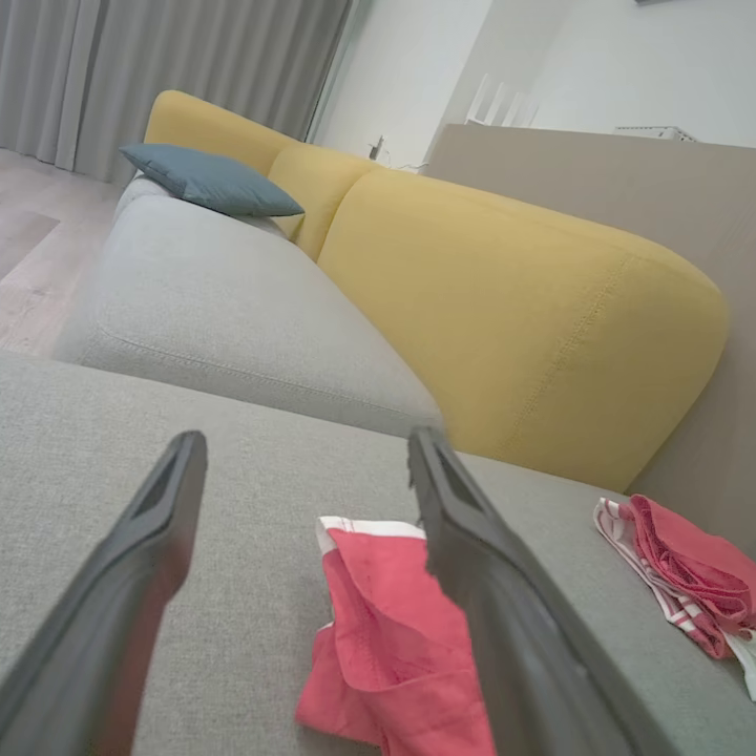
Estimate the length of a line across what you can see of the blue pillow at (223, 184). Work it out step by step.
Actual size: about 67.0 cm
Edge pixels: (119, 150), (303, 211)
Size in pixels = sqrt((303 - 119)^2 + (211 - 150)^2) = 194 px
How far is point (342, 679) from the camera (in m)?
0.204
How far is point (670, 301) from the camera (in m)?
0.679
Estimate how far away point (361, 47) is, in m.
2.818
